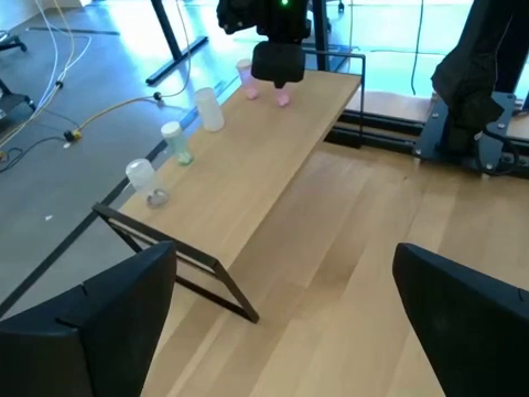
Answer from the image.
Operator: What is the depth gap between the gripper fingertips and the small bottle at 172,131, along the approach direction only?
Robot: 38.3 centimetres
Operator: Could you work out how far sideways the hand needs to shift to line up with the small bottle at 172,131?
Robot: Left: 11.9 centimetres
